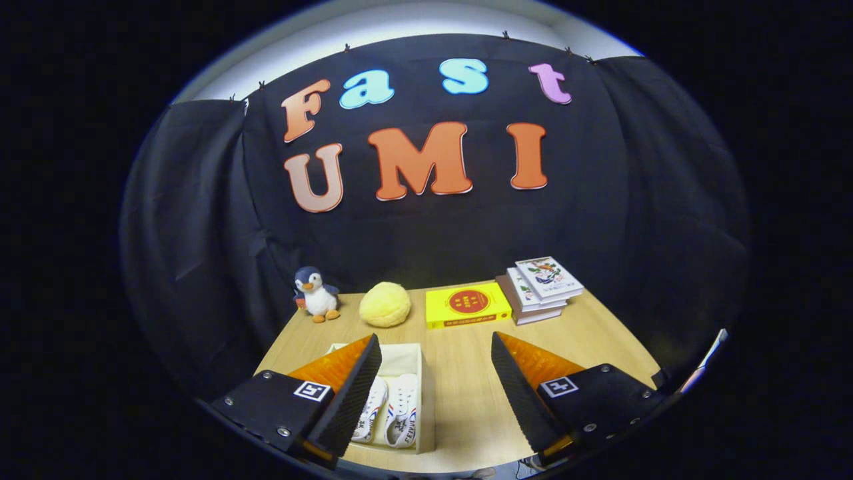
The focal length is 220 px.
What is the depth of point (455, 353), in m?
0.510
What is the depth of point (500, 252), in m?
0.876
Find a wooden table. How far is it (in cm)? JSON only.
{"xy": [466, 399], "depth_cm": 36.1}
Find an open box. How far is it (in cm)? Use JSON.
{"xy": [419, 373], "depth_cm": 30.1}
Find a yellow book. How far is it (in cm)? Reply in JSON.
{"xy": [468, 305], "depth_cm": 65.3}
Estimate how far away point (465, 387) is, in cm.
39.8
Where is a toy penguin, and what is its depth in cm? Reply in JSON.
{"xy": [316, 295], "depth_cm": 64.8}
